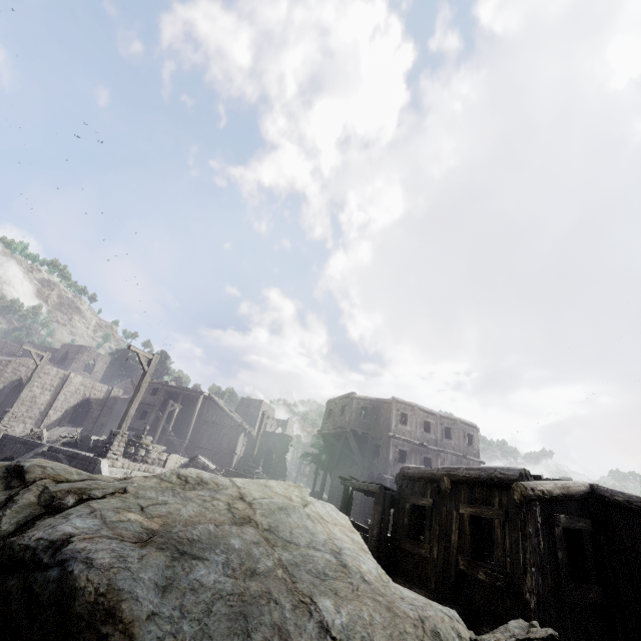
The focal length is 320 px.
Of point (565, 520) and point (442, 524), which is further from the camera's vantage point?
point (442, 524)

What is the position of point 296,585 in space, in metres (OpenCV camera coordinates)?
(-0.28, 3.10, 3.76)

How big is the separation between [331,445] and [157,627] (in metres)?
30.1

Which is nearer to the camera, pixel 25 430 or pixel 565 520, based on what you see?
pixel 565 520

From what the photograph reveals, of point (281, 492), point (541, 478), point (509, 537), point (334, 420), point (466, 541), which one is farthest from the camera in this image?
point (334, 420)

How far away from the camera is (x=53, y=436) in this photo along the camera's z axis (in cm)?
1806

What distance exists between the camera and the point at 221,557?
346 centimetres

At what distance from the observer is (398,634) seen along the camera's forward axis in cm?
374

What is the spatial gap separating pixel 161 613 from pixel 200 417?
1538 inches

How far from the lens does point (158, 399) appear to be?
37062mm

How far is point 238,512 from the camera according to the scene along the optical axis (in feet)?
15.0

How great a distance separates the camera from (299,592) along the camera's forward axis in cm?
367

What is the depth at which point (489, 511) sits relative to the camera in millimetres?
7500

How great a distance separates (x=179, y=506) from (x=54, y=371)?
3884 centimetres

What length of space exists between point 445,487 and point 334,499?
2039 cm

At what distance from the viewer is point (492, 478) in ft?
25.6

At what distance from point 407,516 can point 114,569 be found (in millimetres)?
9311

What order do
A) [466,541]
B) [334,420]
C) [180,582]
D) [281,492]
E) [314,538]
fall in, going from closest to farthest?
[180,582] → [314,538] → [281,492] → [466,541] → [334,420]

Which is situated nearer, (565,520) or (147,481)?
(147,481)

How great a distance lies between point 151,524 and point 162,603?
3.36 feet

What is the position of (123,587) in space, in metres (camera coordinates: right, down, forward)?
(-1.60, 2.16, 2.60)

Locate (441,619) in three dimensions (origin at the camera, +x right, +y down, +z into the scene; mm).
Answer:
(1627, 4030, 4320)

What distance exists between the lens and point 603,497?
25.0 feet
